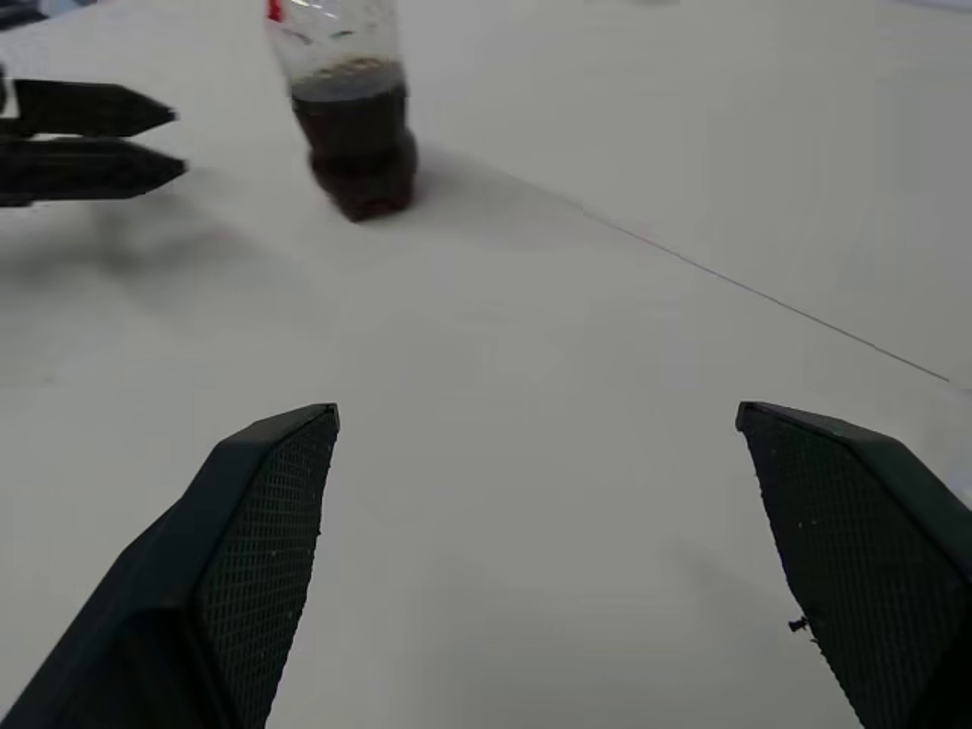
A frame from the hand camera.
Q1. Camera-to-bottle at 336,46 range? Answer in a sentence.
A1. The range from the camera to the bottle at 336,46 is 29.1 cm.

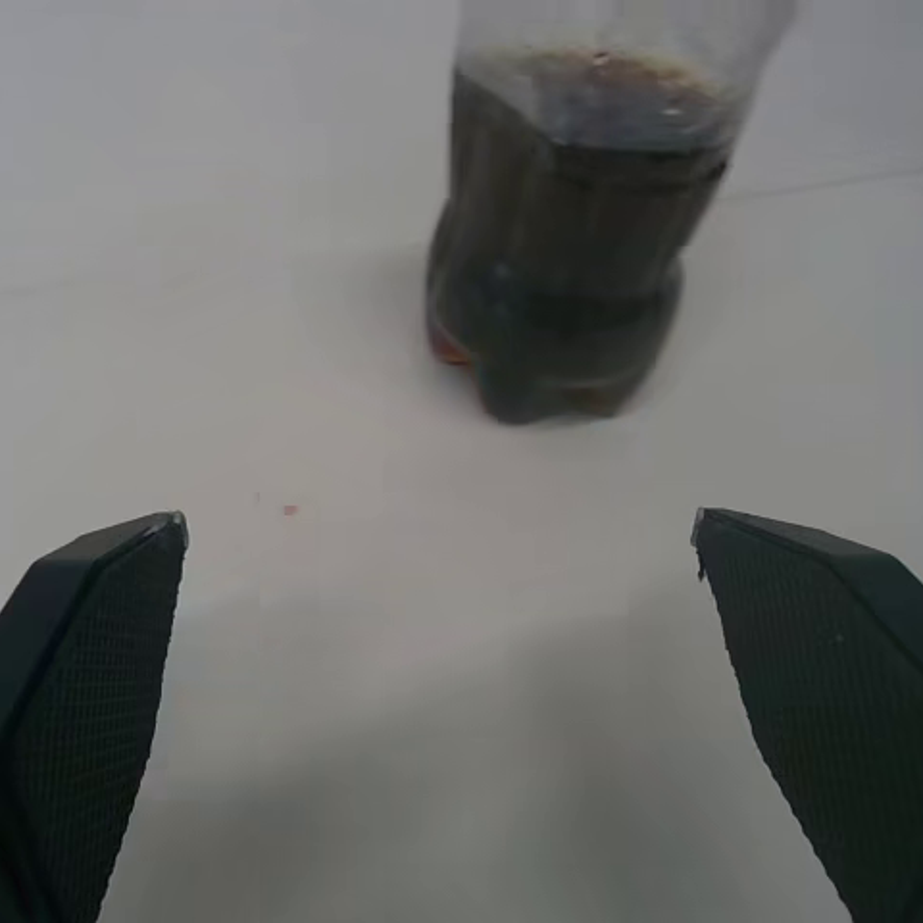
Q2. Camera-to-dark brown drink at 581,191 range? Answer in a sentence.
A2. The range from the camera to the dark brown drink at 581,191 is 14.2 cm.

